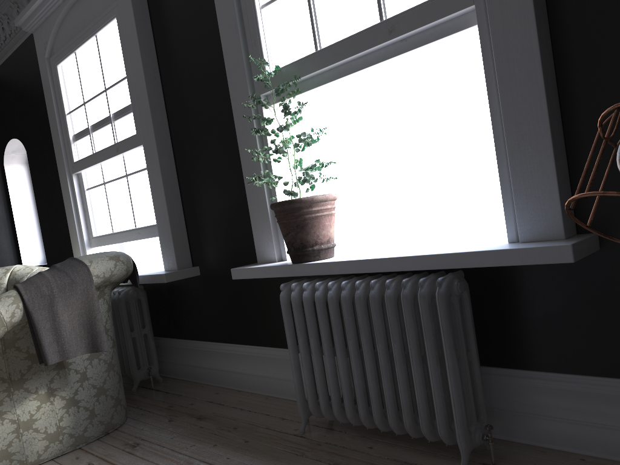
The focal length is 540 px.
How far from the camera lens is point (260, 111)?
3167mm

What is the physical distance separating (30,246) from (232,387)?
4318 millimetres

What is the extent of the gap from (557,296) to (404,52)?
4.23 feet

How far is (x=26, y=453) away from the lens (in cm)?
299

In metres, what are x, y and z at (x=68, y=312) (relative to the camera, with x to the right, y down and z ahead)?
(-1.36, 0.39, 3.01)

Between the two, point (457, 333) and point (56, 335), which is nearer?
point (457, 333)

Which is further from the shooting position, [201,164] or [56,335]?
[201,164]

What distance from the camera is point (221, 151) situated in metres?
3.65

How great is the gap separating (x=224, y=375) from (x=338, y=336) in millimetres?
1613

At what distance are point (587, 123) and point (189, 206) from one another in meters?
2.78

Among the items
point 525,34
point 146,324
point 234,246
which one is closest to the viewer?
point 525,34

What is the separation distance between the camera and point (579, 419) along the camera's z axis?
223cm

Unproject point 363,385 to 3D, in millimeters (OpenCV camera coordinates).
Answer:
(258, 688, 2587)

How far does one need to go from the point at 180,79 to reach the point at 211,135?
525 mm

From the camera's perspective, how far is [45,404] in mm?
3080

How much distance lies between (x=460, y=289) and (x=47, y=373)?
237 cm

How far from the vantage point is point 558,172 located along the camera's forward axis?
2.06 metres

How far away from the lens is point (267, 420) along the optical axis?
3176mm

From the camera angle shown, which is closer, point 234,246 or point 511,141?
point 511,141

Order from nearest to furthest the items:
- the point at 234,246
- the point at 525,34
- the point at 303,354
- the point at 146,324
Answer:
the point at 525,34
the point at 303,354
the point at 234,246
the point at 146,324

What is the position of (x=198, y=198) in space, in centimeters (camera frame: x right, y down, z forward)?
(-82, -32, 393)

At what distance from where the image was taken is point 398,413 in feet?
8.12

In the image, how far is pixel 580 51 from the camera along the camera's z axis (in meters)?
2.05
